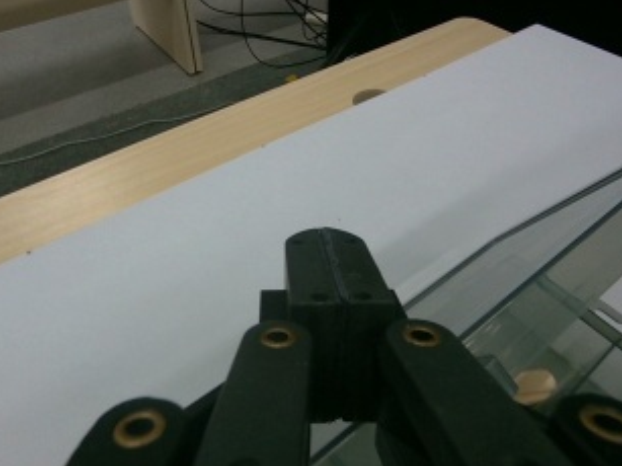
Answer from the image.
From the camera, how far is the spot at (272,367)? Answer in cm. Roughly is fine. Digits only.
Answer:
6
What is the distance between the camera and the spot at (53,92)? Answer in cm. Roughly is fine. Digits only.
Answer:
136
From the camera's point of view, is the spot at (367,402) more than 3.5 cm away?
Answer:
yes
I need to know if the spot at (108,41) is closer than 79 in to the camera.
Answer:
yes
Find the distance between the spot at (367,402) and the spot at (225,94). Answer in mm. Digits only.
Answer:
1425
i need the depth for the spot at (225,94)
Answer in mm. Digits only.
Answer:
1394
